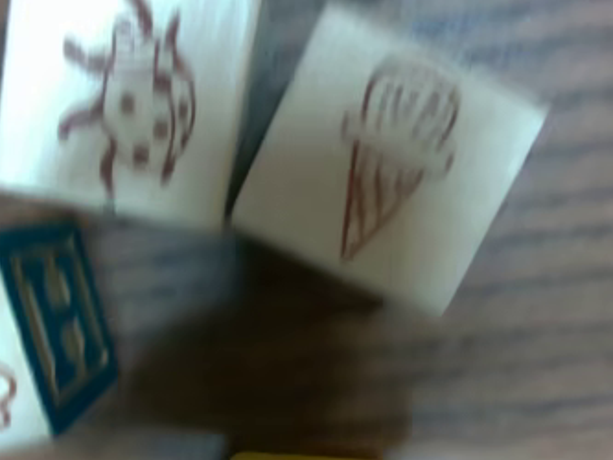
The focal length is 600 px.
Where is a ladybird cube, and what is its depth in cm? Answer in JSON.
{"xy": [129, 54], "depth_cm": 7.1}
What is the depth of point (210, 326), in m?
0.108
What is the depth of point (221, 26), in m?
0.071
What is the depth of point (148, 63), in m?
0.072
